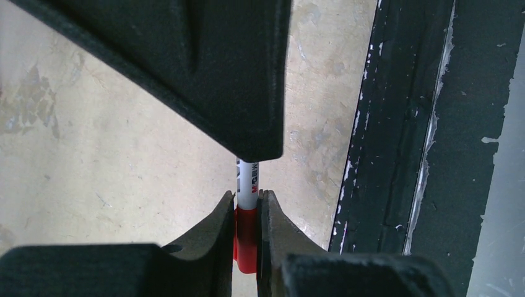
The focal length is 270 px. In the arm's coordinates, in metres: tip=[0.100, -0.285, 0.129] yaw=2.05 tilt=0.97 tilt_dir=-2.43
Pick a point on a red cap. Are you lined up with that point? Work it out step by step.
Red cap: at (245, 239)
Where the gripper would land if it went straight down: (295, 186)
Error right in the image ~ 0.004 m
Error up in the image ~ -0.020 m
Image right, in the arm's axes = (cos(yaw), sin(yaw)) = (cos(2.05), sin(2.05)) = (-0.461, 0.887)
Image up, in the arm's axes = (-sin(yaw), cos(yaw)) = (-0.887, -0.461)
Move = error right * image right + error up * image up = 0.004 * (-0.461, 0.887) + (-0.020) * (-0.887, -0.461) = (0.016, 0.013) m
Goal = tip + move = (0.100, -0.285) + (0.016, 0.013) = (0.116, -0.272) m
Distance to move = sqrt(0.016**2 + 0.013**2) = 0.021 m
Lined up (within 0.02 m)? 0.021 >= 0.02, so no
